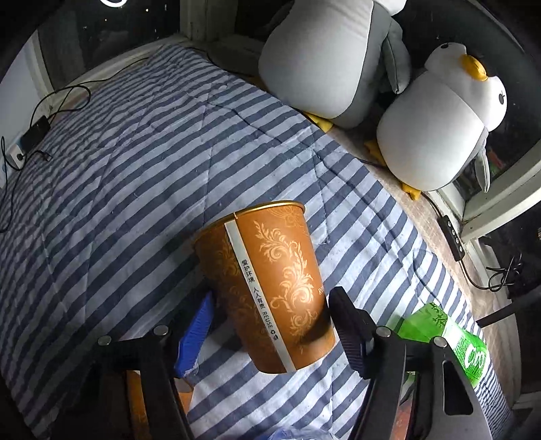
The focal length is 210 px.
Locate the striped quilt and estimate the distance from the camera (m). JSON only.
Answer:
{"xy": [135, 162], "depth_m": 0.173}

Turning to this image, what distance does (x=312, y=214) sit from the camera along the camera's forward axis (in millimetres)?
182

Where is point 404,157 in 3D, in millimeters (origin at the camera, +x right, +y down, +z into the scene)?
(158, -92, 199)

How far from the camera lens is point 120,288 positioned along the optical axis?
0.13 metres

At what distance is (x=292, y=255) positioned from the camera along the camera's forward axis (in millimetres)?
101

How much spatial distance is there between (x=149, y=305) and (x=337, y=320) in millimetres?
131

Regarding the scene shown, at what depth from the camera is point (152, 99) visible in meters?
0.21

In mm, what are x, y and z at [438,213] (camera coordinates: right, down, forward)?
(253, -33, 240)

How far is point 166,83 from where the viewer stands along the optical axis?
0.23m

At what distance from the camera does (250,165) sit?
0.627 ft

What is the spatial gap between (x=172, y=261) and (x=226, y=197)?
7.0cm

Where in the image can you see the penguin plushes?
[440,118]

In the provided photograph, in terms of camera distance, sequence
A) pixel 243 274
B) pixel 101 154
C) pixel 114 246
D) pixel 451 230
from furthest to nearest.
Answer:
pixel 451 230
pixel 101 154
pixel 114 246
pixel 243 274

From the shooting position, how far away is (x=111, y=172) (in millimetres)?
165

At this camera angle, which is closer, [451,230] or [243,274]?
[243,274]

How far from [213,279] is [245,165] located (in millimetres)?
123

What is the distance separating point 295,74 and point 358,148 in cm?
12.7

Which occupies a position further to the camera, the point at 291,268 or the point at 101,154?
the point at 101,154

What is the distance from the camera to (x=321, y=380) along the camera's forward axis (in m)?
0.13
